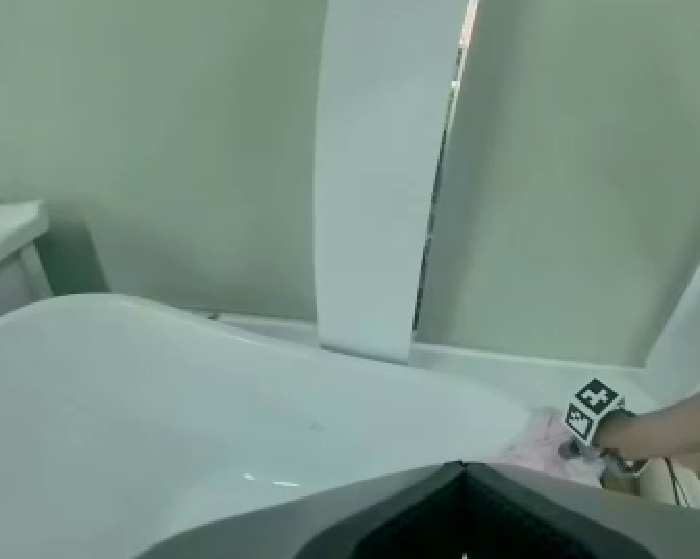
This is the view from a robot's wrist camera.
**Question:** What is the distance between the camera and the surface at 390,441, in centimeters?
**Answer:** About 70.6 cm.

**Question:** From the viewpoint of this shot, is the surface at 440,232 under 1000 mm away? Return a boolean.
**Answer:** True

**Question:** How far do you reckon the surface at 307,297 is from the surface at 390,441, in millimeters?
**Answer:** About 447 mm.

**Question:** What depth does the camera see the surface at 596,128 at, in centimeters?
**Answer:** About 49.3 cm.

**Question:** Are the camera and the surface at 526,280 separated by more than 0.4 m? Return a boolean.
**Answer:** True

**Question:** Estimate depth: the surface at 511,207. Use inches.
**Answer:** About 24.9 in.

